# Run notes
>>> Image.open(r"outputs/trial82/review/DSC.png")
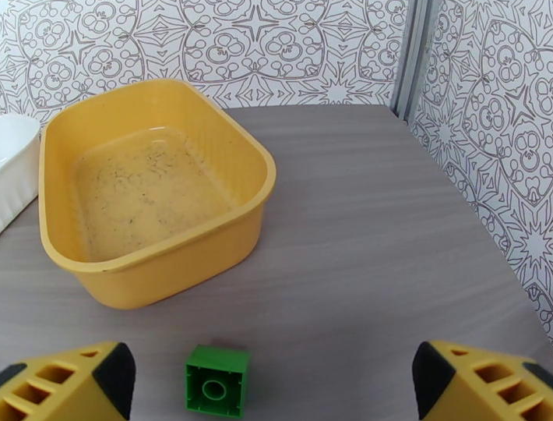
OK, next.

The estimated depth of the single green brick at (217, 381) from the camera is one hundred forty-eight millimetres.
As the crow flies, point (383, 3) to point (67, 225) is four hundred sixty-five millimetres.
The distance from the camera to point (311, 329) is two hundred millimetres.
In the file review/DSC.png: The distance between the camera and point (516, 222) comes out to two hundred ninety-one millimetres.
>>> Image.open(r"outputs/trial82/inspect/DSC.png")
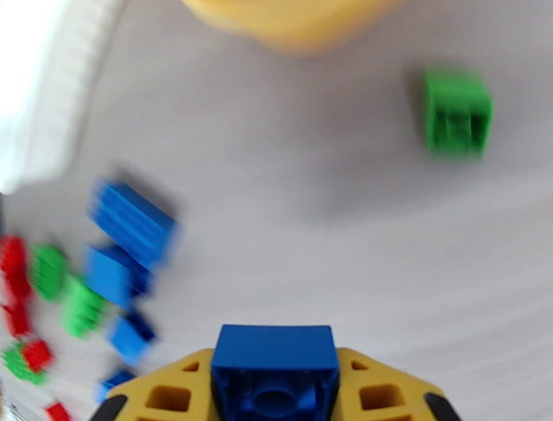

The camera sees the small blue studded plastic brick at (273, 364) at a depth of sixty-eight millimetres.
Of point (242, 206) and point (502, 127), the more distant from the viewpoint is point (242, 206).
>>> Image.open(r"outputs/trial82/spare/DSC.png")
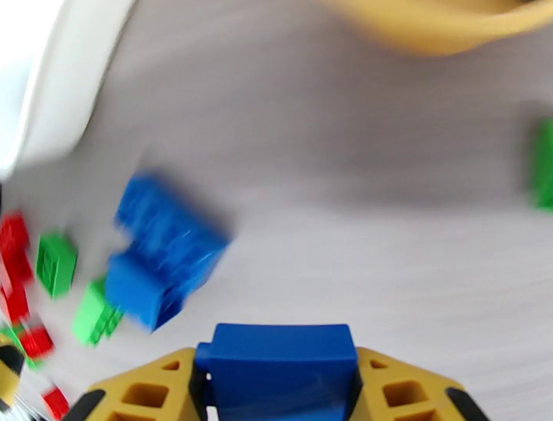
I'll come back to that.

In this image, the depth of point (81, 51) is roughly one hundred forty-five millimetres.
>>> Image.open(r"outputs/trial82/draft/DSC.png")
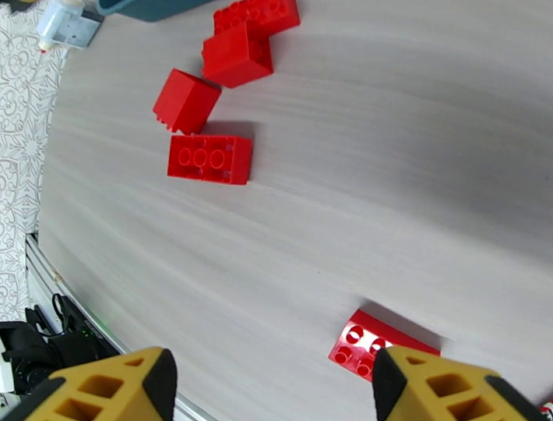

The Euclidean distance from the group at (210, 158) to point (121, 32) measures two hundred forty-nine millimetres.
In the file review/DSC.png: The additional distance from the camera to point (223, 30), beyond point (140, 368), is two hundred seven millimetres.
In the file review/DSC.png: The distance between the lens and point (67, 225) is two hundred seventeen millimetres.
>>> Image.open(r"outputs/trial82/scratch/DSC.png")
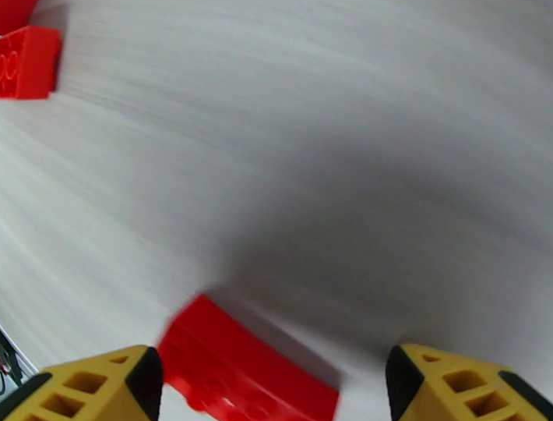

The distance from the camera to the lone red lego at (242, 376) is ninety-one millimetres.
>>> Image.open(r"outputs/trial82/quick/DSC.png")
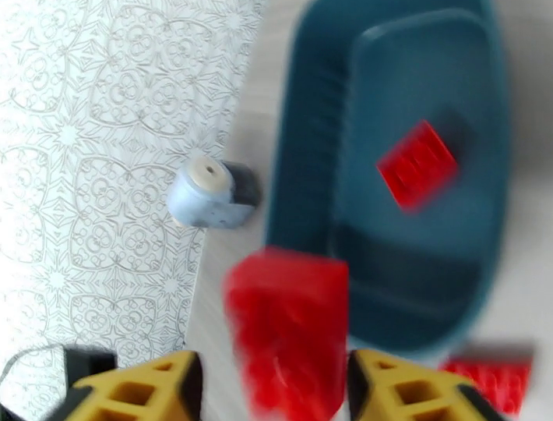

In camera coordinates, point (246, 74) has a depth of four hundred sixteen millimetres.
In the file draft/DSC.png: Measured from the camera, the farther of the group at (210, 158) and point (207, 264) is point (207, 264).
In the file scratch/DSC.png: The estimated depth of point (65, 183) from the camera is one hundred twenty millimetres.
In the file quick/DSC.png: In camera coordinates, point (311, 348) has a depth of ninety-one millimetres.
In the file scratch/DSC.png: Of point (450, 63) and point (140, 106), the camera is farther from point (140, 106).
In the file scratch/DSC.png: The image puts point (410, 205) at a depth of eighty-one millimetres.
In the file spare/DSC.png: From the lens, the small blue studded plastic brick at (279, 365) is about seventy-two millimetres away.
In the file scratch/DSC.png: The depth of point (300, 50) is eighty millimetres.
